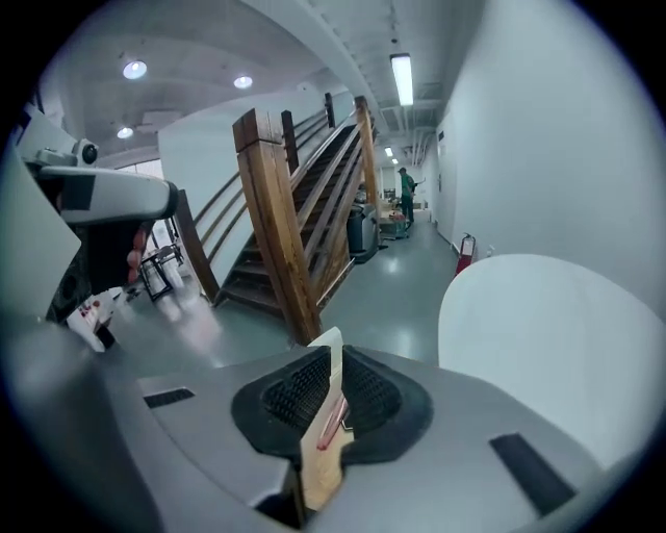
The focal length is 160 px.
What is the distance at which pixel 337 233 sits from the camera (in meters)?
1.57

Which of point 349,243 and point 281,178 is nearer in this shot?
point 281,178

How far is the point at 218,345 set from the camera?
3.574ft

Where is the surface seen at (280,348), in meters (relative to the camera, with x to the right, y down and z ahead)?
(-0.422, 0.575, 1.050)

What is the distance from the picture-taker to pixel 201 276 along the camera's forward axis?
1.50m

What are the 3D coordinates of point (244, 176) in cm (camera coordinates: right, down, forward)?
(-42.5, -42.3, 59.1)

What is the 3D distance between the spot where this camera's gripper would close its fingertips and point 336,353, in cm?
15.6

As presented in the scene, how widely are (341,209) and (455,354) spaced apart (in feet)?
5.49

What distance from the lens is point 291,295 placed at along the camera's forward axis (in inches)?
32.15

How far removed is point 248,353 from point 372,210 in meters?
2.12

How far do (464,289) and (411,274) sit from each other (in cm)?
169.5

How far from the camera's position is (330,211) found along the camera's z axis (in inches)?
46.83

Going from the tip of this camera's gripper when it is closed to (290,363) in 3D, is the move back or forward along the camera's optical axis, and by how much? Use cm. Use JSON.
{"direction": "back", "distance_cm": 3.2}

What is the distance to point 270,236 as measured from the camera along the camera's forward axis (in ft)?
2.26

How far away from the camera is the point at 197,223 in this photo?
1.39m

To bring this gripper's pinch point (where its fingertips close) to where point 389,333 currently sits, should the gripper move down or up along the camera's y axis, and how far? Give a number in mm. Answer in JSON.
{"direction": "down", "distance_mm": 410}

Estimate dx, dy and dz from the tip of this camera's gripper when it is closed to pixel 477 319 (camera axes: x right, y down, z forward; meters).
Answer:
(0.159, 0.001, 0.028)

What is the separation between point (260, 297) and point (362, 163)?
2342 mm

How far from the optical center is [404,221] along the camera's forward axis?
9.054 ft

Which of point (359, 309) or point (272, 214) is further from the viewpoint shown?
point (359, 309)

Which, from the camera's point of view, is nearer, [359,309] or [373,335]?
[373,335]

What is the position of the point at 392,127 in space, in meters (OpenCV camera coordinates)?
(1.364, -3.547, 3.018)

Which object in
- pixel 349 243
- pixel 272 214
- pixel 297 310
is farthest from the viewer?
pixel 349 243

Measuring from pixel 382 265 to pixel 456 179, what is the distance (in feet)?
5.49

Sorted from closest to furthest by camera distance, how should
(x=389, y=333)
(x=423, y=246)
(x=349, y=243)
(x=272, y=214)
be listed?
1. (x=272, y=214)
2. (x=389, y=333)
3. (x=349, y=243)
4. (x=423, y=246)

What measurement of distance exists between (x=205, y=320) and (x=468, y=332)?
2.10 m

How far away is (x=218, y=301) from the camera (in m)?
1.60
